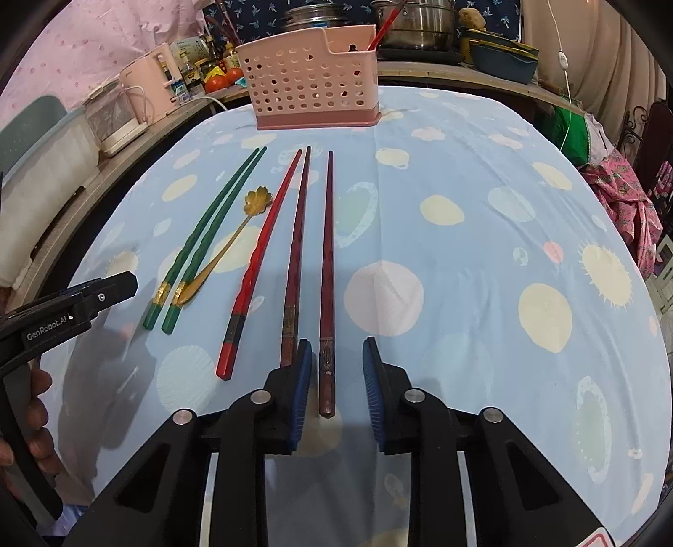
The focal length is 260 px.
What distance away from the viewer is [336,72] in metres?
0.242

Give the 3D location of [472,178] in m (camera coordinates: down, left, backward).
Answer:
(-0.096, -0.123, -0.202)

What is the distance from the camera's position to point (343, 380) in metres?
0.123

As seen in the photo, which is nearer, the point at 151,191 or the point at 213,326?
the point at 213,326

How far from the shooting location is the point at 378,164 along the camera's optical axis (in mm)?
227

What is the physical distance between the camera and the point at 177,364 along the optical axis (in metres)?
0.137

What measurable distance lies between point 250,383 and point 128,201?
0.370 meters

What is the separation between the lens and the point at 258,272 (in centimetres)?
16.9

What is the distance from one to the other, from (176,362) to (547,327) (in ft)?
0.756

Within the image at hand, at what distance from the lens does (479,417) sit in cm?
6.3

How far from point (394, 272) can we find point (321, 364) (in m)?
0.070

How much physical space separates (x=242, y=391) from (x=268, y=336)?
35 mm

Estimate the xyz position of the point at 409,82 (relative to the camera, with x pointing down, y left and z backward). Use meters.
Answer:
(-0.518, -0.185, -0.508)

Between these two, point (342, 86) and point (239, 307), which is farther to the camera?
point (342, 86)

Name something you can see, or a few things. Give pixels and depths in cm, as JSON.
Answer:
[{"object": "pink perforated utensil basket", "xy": [313, 80], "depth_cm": 25.5}, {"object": "red chopstick", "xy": [261, 256], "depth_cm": 17.5}, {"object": "gold flower spoon", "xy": [202, 276], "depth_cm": 17.4}]

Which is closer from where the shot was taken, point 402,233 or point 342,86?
point 402,233

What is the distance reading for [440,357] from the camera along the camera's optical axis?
12.2cm

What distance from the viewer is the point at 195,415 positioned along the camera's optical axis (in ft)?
0.211
